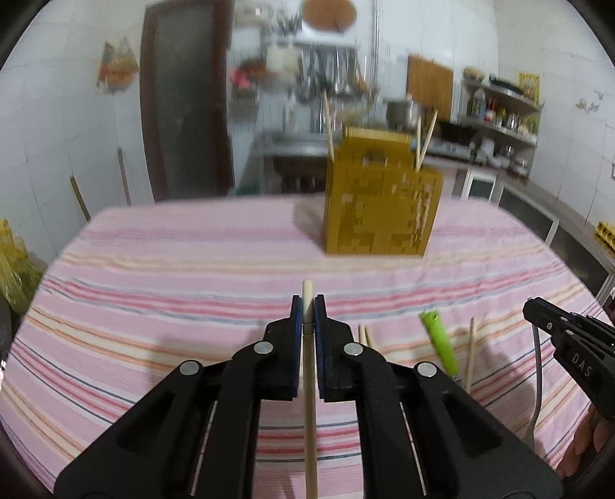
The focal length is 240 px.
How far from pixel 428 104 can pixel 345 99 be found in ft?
2.184

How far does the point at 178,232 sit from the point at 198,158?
52.47 inches

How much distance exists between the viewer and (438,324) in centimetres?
20.9

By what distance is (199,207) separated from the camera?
1.396ft

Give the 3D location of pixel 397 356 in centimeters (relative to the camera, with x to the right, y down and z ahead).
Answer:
(8.3, 10.3, 19.1)

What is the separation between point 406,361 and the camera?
18.5 cm

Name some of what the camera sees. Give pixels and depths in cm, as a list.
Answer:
- pale wooden chopstick (308, 384): 9.8 cm
- frog-topped utensil (440, 340): 19.6 cm
- utensil holder (379, 215): 29.4 cm

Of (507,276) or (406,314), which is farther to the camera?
(507,276)

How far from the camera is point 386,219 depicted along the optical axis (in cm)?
29.7

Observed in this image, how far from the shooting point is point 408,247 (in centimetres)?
32.0

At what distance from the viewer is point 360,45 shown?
1.096 meters

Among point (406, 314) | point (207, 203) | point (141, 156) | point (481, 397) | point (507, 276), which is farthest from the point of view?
point (141, 156)

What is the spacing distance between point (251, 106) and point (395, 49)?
108.0 cm

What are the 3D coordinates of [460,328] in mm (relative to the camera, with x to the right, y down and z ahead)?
(169, 92, 211)

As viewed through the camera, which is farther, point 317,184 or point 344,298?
point 317,184

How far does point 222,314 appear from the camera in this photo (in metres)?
0.226

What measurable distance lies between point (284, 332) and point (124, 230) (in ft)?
1.384

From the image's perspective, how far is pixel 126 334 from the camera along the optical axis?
0.182 meters
